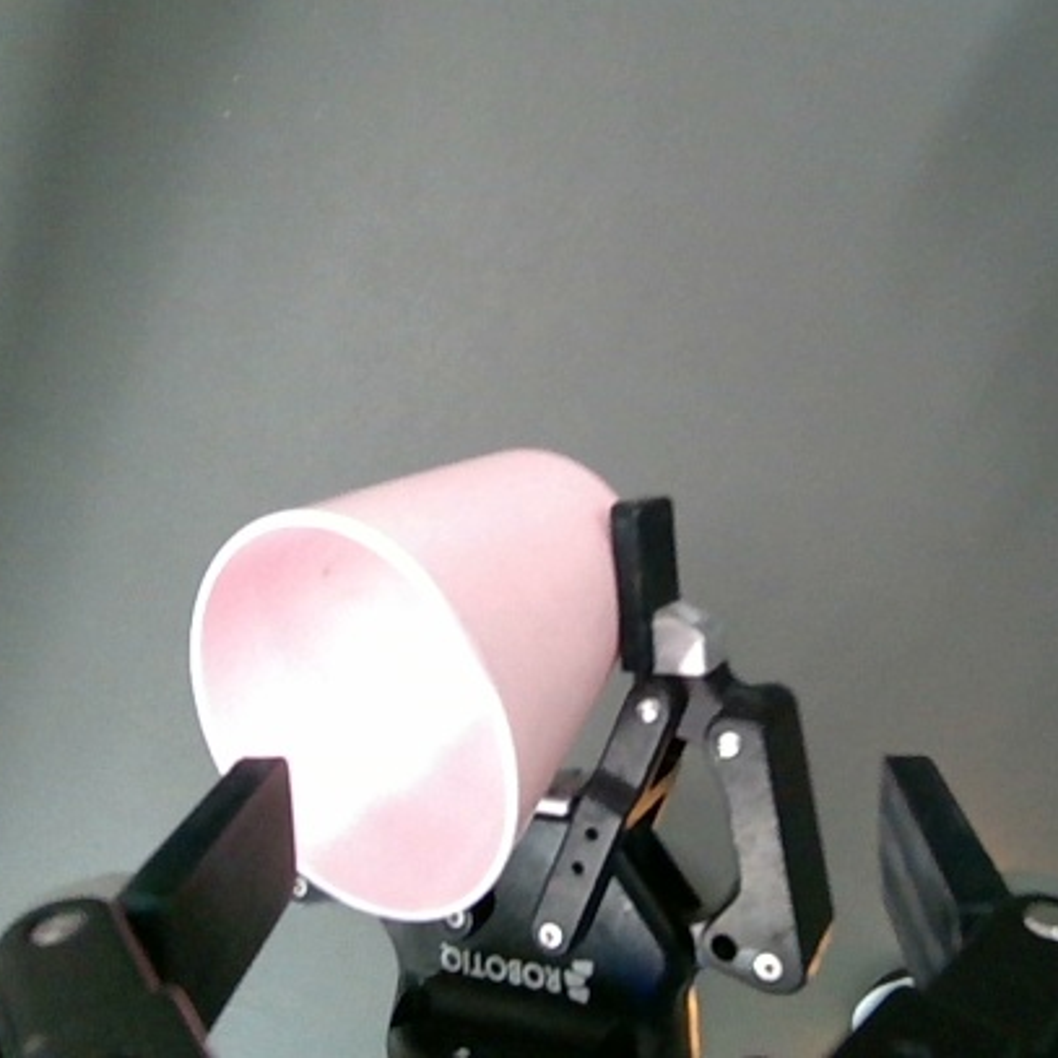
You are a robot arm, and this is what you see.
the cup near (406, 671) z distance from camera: 22 centimetres.
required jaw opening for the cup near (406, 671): 8 centimetres.
